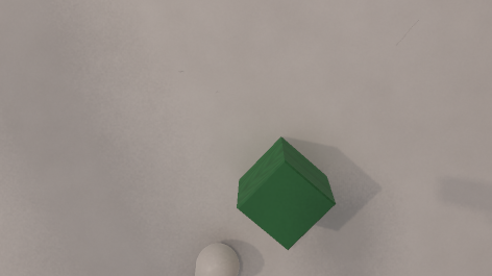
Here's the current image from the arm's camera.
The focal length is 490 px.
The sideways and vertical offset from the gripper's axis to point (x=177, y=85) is 32mm to the left and 29mm up.
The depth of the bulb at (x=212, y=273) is 265mm.
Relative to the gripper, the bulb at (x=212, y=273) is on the left.
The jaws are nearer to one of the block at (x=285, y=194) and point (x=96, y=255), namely the block at (x=285, y=194).
